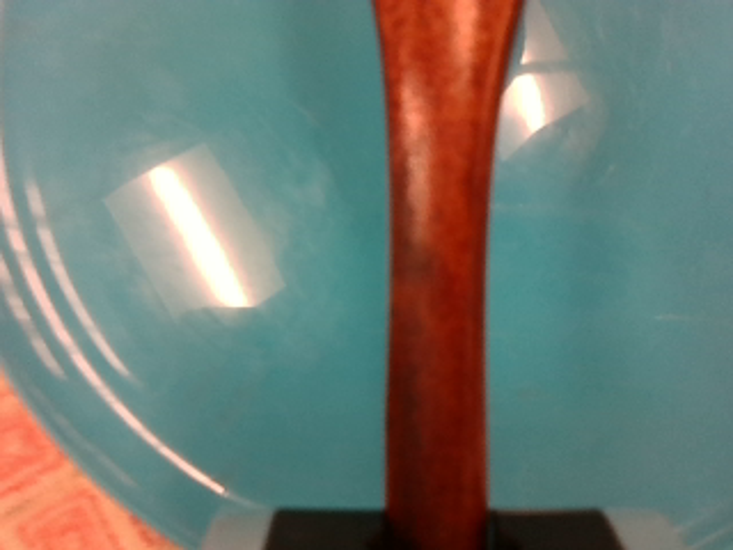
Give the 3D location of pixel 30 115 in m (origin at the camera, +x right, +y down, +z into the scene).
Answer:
(-0.063, -0.029, 0.128)

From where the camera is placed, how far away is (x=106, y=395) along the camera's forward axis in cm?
12.7

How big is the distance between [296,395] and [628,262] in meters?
0.062

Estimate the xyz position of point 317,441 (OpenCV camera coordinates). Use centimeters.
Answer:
(-1.1, 3.0, 12.4)

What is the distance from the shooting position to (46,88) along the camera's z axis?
5.03 inches

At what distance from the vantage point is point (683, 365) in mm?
121

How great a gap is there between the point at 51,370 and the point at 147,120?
48mm

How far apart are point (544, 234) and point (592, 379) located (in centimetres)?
2.7

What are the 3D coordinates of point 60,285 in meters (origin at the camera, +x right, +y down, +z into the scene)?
(-0.057, 0.002, 0.126)

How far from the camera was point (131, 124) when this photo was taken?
0.125 meters

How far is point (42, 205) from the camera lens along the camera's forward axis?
0.414ft

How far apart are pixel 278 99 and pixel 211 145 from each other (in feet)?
0.047

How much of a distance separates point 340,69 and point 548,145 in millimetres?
38

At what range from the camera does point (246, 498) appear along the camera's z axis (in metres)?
0.126

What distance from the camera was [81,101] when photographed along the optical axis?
0.416 ft

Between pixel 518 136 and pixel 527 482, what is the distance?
60 mm

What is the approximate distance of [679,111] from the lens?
118 mm

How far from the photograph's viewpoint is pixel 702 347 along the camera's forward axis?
0.396ft
